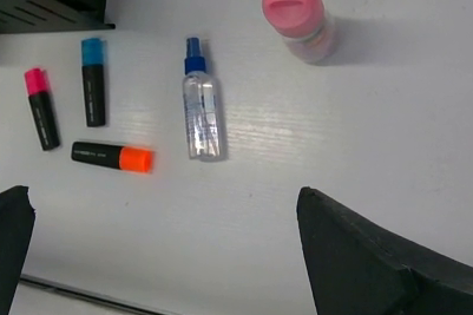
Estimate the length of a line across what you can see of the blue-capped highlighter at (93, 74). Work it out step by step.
Actual size ≈ 10.5 cm
Edges: (91, 38), (96, 126)
Size in pixels = sqrt((96 - 91)^2 + (126 - 38)^2) = 88 px
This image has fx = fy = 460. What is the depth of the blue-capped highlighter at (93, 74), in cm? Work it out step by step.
Depth = focal length * actual size / size in pixels = 460 * 10.5 / 88 = 54.9 cm
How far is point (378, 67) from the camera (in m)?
0.427
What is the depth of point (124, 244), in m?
0.528
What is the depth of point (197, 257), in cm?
48.9
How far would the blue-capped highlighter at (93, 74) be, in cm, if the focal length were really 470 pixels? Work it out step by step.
Depth = focal length * actual size / size in pixels = 470 * 10.5 / 88 = 56.1 cm
